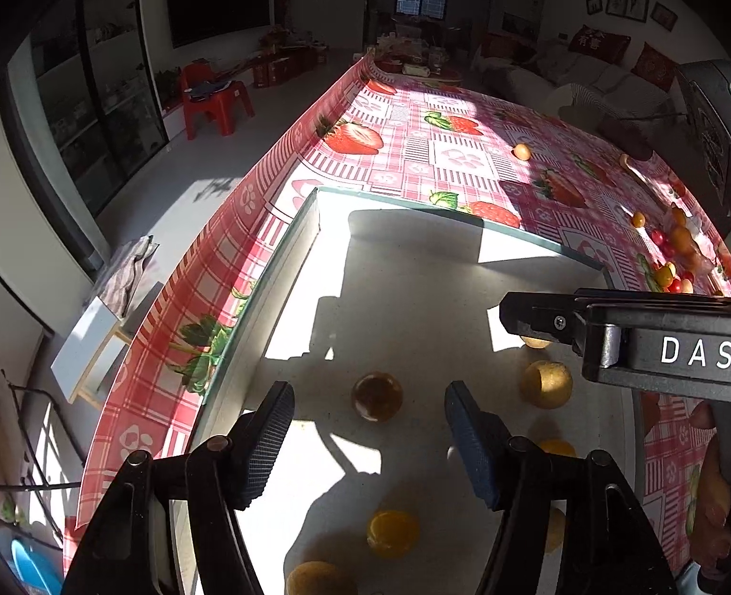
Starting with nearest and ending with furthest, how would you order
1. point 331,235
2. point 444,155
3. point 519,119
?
point 331,235, point 444,155, point 519,119

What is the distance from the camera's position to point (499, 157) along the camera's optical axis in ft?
0.98

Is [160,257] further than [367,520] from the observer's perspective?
Yes

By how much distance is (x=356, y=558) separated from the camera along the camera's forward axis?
8.8 centimetres

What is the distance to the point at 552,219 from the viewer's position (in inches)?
9.38

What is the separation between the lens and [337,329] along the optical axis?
0.505 feet

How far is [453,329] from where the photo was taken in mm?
157

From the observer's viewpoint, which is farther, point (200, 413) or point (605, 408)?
point (605, 408)

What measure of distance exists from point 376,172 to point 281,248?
151 millimetres

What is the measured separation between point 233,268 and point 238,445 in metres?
0.11

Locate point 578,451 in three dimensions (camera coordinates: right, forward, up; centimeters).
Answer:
(12.0, 11.5, -8.4)

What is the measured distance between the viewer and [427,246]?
187 mm

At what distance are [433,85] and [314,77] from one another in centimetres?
280.0

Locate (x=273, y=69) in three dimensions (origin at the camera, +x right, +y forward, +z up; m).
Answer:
(-0.903, 2.143, 2.252)

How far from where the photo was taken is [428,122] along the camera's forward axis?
0.34 meters

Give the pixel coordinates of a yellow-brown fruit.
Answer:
(321, 583)

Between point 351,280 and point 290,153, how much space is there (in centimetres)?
12.2

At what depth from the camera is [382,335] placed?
0.502 feet
